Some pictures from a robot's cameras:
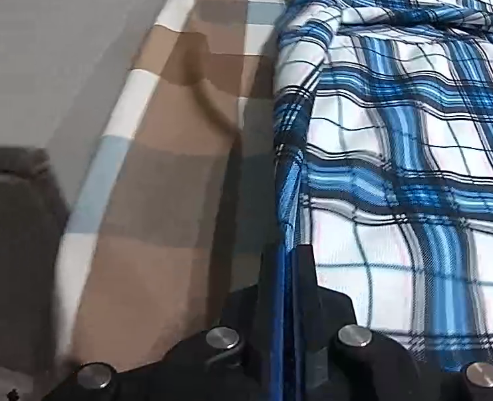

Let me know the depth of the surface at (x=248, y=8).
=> 34.5 cm
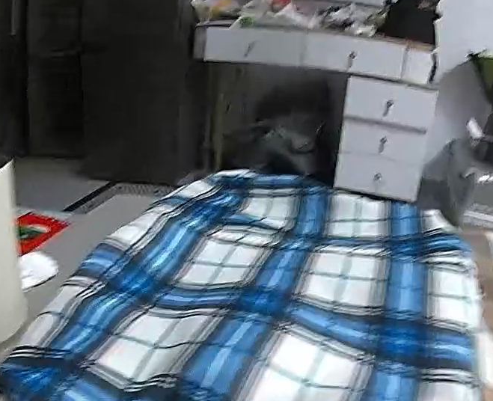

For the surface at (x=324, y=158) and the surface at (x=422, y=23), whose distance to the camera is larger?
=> the surface at (x=324, y=158)
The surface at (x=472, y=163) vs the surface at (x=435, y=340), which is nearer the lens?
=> the surface at (x=435, y=340)
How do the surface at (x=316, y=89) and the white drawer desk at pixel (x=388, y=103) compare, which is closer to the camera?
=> the white drawer desk at pixel (x=388, y=103)
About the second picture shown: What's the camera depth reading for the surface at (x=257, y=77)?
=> 191.9 cm
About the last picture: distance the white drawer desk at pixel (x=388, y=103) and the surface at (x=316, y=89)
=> 39.2 cm
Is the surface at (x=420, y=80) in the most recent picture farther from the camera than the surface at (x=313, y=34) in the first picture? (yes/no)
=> yes
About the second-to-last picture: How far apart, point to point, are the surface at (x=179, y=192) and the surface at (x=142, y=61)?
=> 10.7 cm
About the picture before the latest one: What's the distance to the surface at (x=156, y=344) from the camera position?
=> 14.1 cm
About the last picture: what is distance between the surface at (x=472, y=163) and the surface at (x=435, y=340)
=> 138.7 cm
